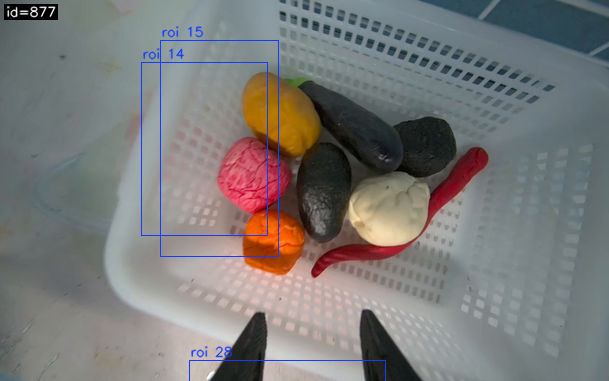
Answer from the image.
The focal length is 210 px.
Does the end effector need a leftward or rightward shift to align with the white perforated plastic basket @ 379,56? Right
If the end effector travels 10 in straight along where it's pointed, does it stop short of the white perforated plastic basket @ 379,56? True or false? False
